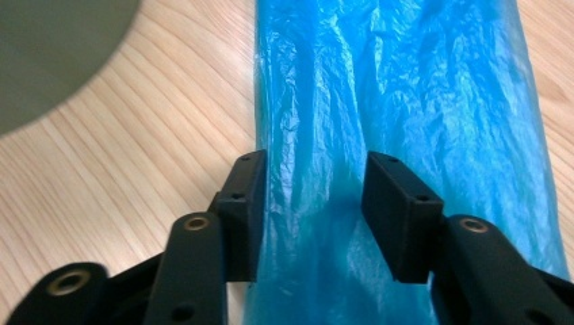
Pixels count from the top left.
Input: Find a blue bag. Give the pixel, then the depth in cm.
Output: (398, 102), 12.2 centimeters
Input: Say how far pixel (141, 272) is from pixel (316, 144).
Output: Approximately 7.5 centimeters.
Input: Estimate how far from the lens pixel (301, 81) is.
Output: Its depth is about 12.3 centimeters.
